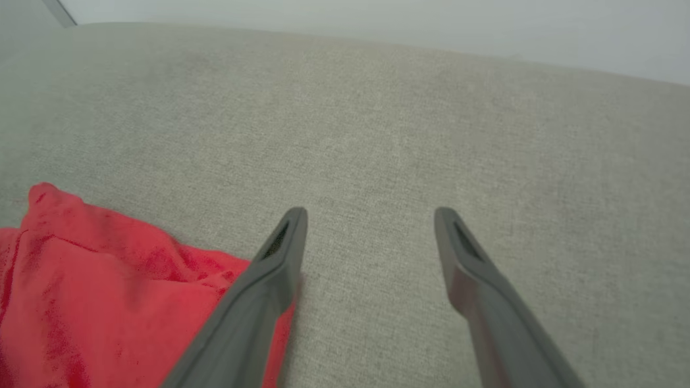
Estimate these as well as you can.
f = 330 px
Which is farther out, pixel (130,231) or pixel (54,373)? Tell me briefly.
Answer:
Pixel (130,231).
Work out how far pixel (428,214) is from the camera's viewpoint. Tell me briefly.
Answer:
Approximately 234 millimeters.
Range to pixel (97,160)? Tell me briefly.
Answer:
I'd estimate 312 millimeters.
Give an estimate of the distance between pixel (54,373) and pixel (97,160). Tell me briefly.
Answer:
204 millimeters or so.
